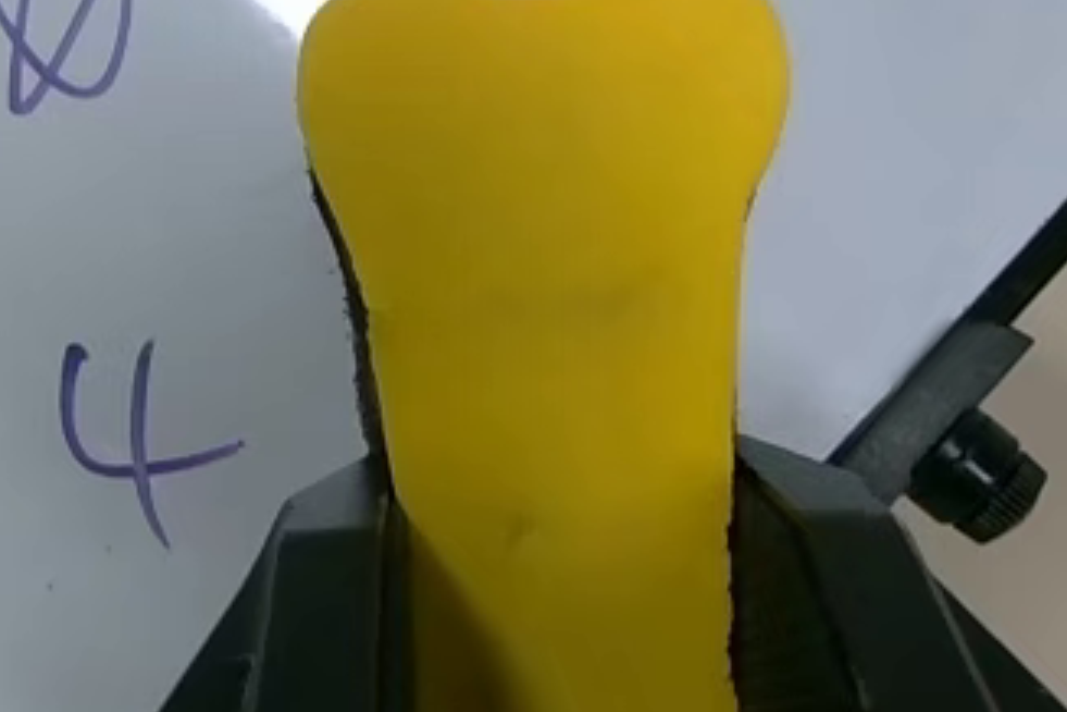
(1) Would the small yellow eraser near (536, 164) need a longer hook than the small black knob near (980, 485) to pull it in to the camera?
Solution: no
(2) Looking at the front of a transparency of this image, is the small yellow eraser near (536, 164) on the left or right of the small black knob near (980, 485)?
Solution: left
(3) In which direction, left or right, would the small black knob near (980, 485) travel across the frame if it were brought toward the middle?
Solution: left
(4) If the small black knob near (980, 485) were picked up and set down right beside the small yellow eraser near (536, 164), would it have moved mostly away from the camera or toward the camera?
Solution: toward the camera
